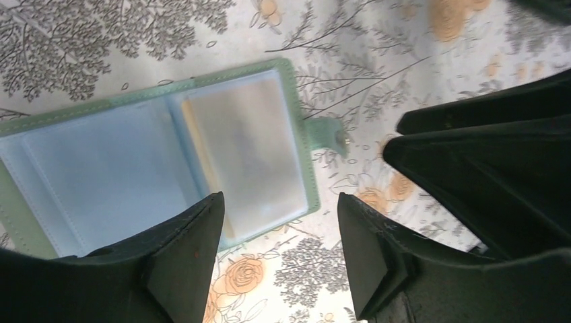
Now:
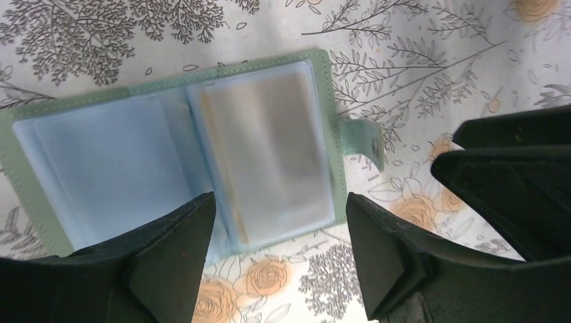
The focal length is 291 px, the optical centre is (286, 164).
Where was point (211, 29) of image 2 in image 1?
[184, 47]
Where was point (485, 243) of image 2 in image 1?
[427, 226]
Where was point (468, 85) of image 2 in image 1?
[404, 93]
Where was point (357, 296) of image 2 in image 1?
[326, 284]
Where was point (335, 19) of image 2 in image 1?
[293, 38]
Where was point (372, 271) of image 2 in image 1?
on the gripper
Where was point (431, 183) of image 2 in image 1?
[381, 177]
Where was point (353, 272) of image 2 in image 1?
[321, 262]
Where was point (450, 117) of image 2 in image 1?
[391, 120]
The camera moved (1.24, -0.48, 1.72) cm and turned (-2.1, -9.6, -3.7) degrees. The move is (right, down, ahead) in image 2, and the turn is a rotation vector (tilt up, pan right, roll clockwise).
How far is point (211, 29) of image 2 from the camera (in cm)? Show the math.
Match in image 1: (184, 47)
Lens distortion: small
With the camera's turn undone = (184, 47) rotated by (2.1, 9.6, 3.7) degrees = (243, 35)
Disparity in x = 243 - 211 = 32 px
Pixels from centre = 243 - 286 = -43 px
Depth = (focal length * move right - pixels from centre * move ahead) / disparity = (291 * 1.24 - (-43) * 1.72) / 32 = (360.84 - (-73.96)) / 32 = 434.8 / 32 = 13.6 cm
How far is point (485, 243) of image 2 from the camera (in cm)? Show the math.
Match in image 1: (427, 226)
Lens distortion: small
With the camera's turn undone = (427, 226) rotated by (2.1, 9.6, 3.7) degrees = (487, 232)
Disparity in y = 232 - 243 = -11 px
Pixels from centre = 232 - 164 = 68 px
Depth = (focal length * move down - pixels from centre * move ahead) / disparity = (291 * (-0.48) - 68 * 1.72) / (-11) = (-139.68 - 116.96) / (-11) = -256.64 / (-11) = 23.3 cm
